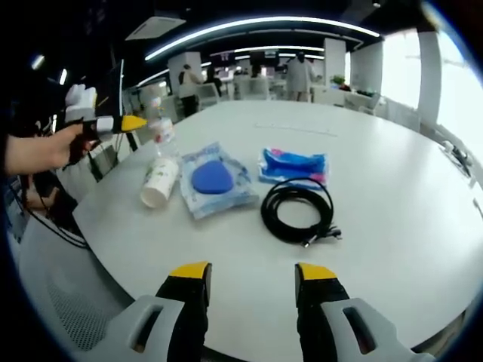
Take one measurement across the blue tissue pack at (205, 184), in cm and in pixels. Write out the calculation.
True size ~ 13.3 cm
Edge pixels: (182, 194), (245, 167)
Apparent size = sqrt((245 - 182)**2 + (194 - 167)**2) = 69 px
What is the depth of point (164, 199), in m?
0.250
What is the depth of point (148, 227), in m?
0.227
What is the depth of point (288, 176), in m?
0.287
